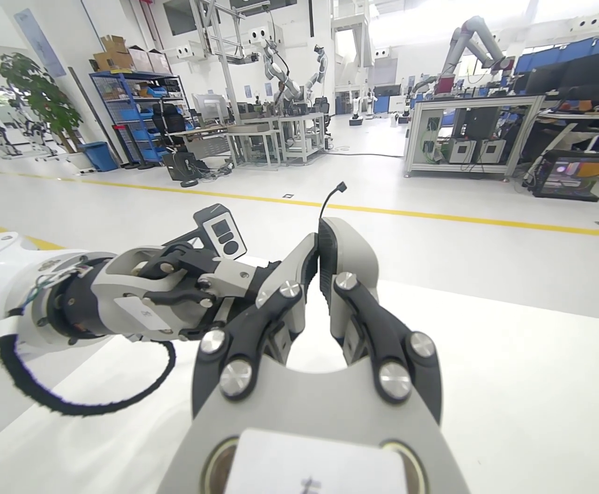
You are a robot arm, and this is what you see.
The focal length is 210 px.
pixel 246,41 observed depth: 377.0 cm
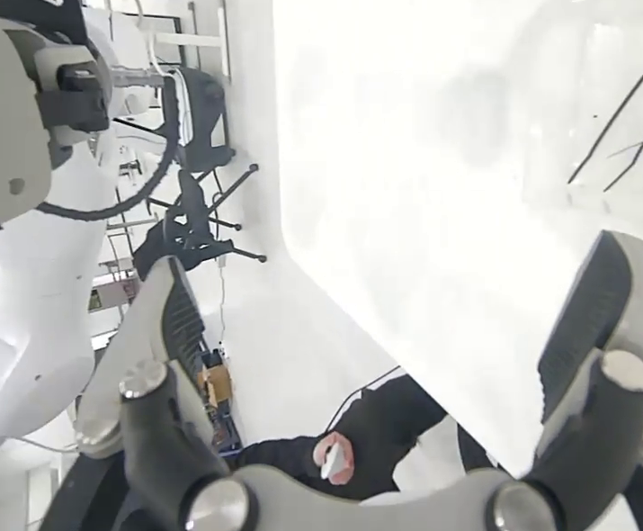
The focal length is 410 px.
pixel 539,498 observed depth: 5.8 cm
